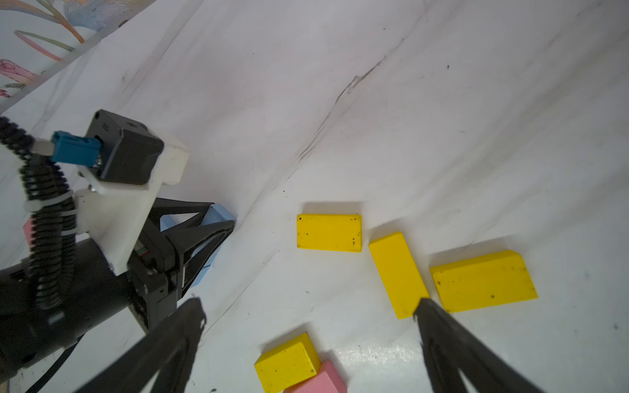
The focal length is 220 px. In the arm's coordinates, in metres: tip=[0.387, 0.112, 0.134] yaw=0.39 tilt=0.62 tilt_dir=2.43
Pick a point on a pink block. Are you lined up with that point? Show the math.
Pink block: at (328, 373)
Going straight down, the gripper lands at: (348, 255)
Offset right in the image ≈ -0.017 m
Offset up in the image ≈ -0.098 m
Image right, in the arm's axes = (cos(yaw), sin(yaw)) = (cos(0.39), sin(0.39)) = (0.925, 0.380)
Image up, in the arm's axes = (-sin(yaw), cos(yaw)) = (-0.380, 0.925)
Move = offset right × image right + offset up × image up = -0.017 × (0.925, 0.380) + (-0.098) × (-0.380, 0.925) = (0.022, -0.097) m
Target = tip + move = (0.387, 0.112) + (0.022, -0.097) = (0.409, 0.015) m
Length of the move = √(0.022² + (-0.097)²) = 0.099 m
Lined up (within 0.02 m)? 0.099 ≥ 0.02, so no
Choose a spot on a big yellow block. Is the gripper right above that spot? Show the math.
Big yellow block: at (291, 363)
Going straight down, the gripper lands at: (348, 255)
Offset right in the image ≈ -0.052 m
Offset up in the image ≈ -0.095 m
Image right, in the arm's axes = (cos(yaw), sin(yaw)) = (cos(0.39), sin(0.39)) = (0.925, 0.380)
Image up, in the arm's axes = (-sin(yaw), cos(yaw)) = (-0.380, 0.925)
Move = offset right × image right + offset up × image up = -0.052 × (0.925, 0.380) + (-0.095) × (-0.380, 0.925) = (-0.012, -0.108) m
Target = tip + move = (0.387, 0.112) + (-0.012, -0.108) = (0.375, 0.004) m
Length of the move = √((-0.012)² + (-0.108)²) = 0.109 m
Lined up (within 0.02 m)? 0.109 ≥ 0.02, so no
